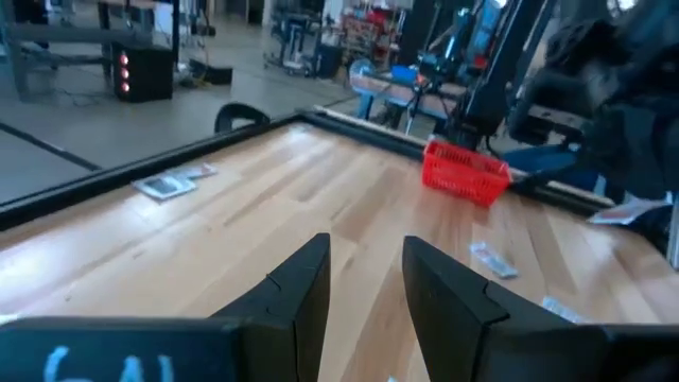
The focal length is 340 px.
fingers to the thin white packet at (482, 250) how far
=> approx 0.395 metres
